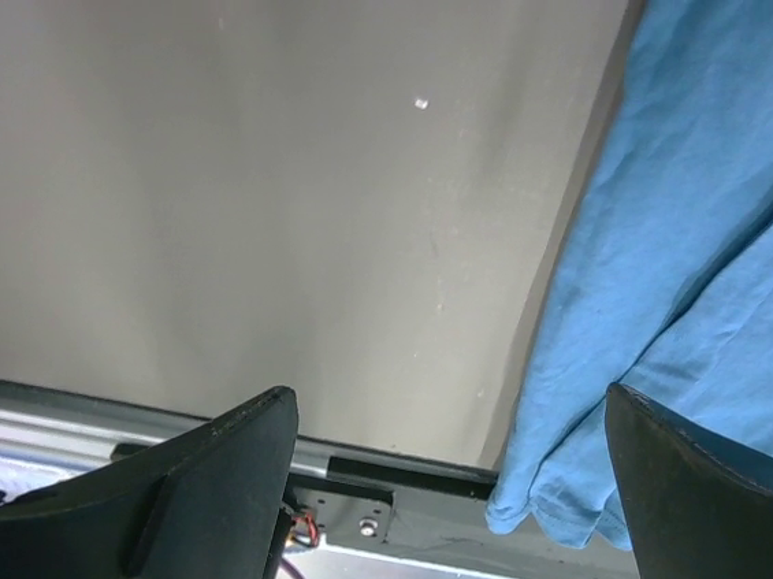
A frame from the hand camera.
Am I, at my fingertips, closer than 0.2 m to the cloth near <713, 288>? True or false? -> true
